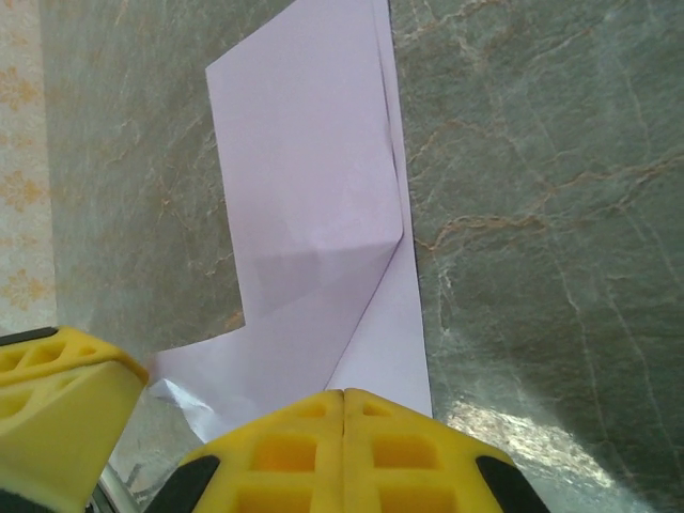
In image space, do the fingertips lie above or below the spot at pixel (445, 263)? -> below
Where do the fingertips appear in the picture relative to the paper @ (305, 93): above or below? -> below
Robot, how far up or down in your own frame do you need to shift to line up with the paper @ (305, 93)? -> up by 5.8 cm
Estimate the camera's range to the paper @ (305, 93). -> 15.4 cm
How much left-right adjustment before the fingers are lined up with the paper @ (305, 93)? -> left by 1.6 cm
